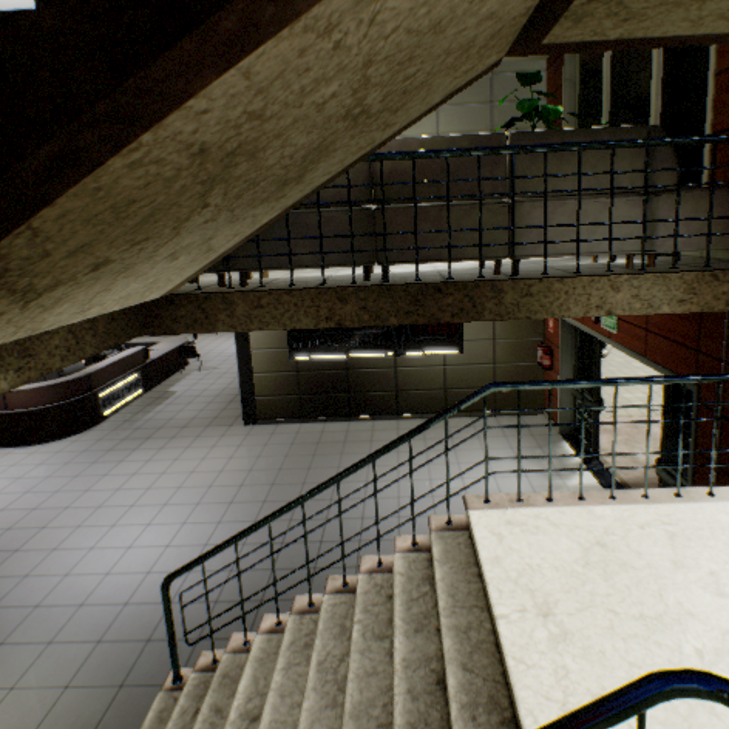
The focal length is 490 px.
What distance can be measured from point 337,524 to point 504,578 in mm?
4080

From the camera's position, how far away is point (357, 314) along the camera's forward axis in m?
3.69

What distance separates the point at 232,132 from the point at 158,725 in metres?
4.63

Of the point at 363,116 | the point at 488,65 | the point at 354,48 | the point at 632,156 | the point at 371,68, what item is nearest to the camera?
the point at 354,48

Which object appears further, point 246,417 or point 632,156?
point 246,417

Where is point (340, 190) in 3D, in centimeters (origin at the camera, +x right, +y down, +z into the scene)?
(-18, -139, 379)

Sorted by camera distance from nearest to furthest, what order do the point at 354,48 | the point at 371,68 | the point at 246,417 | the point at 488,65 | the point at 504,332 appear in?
the point at 354,48 < the point at 371,68 < the point at 488,65 < the point at 504,332 < the point at 246,417

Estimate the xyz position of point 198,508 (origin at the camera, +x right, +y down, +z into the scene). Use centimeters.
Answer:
(-242, 206, 763)

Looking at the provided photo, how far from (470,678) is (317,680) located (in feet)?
3.87

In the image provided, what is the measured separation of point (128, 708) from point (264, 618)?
1.39 m

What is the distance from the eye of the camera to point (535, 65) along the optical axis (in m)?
8.37

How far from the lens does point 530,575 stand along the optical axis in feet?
10.5

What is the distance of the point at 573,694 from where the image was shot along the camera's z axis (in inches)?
95.8

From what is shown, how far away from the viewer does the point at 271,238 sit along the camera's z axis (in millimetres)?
3841

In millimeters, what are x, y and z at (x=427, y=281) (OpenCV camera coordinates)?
(484, -648, 3720)

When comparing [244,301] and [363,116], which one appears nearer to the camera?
[363,116]

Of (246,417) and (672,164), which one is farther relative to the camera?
(246,417)

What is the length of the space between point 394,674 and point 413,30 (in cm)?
326

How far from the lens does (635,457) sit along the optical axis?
813 centimetres

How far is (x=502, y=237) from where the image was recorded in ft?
12.5

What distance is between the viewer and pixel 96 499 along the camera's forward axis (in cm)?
810

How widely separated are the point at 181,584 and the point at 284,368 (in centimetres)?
488

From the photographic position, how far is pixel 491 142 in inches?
142
